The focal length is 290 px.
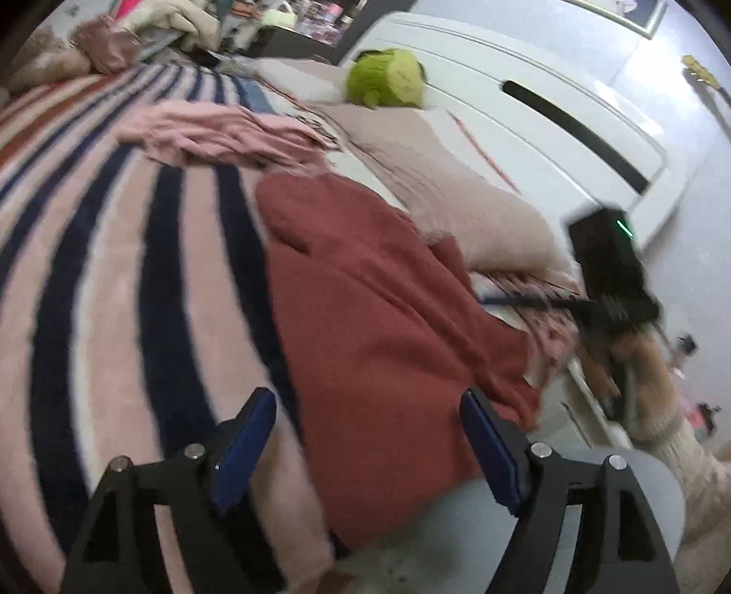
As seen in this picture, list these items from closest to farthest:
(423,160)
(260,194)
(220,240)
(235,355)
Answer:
(235,355), (220,240), (260,194), (423,160)

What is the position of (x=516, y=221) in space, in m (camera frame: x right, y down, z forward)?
(0.239, -0.122, 0.408)

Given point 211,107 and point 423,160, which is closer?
point 211,107

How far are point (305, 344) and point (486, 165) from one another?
757mm

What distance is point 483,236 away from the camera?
0.36 m

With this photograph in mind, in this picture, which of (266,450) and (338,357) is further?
(338,357)

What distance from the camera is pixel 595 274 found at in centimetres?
20.5

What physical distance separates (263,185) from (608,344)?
1.165 feet

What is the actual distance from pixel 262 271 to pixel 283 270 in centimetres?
2.5

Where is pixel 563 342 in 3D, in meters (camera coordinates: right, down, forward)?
(0.335, 0.072, 0.408)

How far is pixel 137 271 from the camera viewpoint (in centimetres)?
14.6

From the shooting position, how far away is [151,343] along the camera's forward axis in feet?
0.41

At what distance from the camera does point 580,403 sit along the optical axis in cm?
40.1

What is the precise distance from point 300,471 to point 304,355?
0.201 ft

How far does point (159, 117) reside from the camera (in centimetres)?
24.0

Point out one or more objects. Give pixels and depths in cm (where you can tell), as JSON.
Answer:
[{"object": "red garment", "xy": [381, 305]}, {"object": "pink garment", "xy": [213, 133], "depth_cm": 27.3}, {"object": "bed", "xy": [108, 257]}, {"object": "beige pillow", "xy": [443, 181], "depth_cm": 40.9}]

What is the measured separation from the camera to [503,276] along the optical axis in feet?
1.42

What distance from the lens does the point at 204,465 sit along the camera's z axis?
2.50 inches
